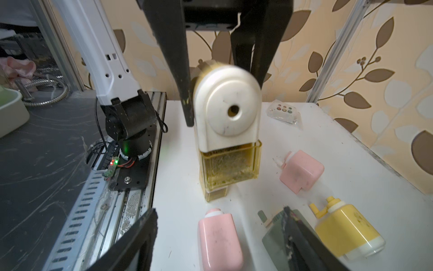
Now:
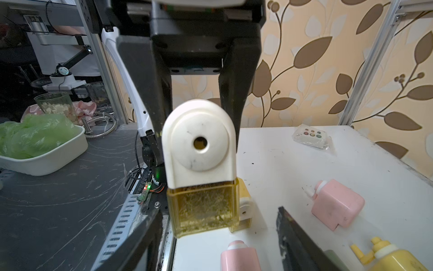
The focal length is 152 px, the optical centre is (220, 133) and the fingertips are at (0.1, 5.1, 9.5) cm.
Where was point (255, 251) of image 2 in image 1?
[231, 216]
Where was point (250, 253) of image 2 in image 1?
[227, 219]
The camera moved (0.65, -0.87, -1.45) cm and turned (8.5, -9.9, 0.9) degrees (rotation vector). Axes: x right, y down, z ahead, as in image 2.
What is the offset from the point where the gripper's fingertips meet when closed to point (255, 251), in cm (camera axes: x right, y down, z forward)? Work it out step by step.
In image 1: (231, 216)
Lens distortion: small
Without the rotation = (231, 216) rotated by (-8.5, 9.9, -0.9) degrees = (262, 251)
Parallax in x = 262 − 255 = 7 px, too small to triangulate
Depth ≈ 22.2 cm
Right of the camera ≈ 5.1 cm
Down from the camera ≈ 16.1 cm
Offset = (right, down, depth) − fingertips = (5.1, 16.1, 22.2) − (0.1, 5.1, 9.5) = (5.0, 11.0, 12.7) cm
Would closing now pinch that exact spot? no
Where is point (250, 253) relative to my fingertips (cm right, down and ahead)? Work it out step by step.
In image 1: (227, 219)
Lens distortion: small
Without the rotation = (227, 219) rotated by (-8.5, 9.9, -0.9) degrees = (258, 254)
Parallax in x = 258 − 250 = 8 px, too small to triangulate
Depth ≈ 21.8 cm
Right of the camera ≈ 4.4 cm
Down from the camera ≈ 16.1 cm
Offset = (right, down, depth) − fingertips = (4.4, 16.1, 21.8) − (0.1, 5.1, 9.5) = (4.3, 11.0, 12.3) cm
Would closing now pinch that exact spot? no
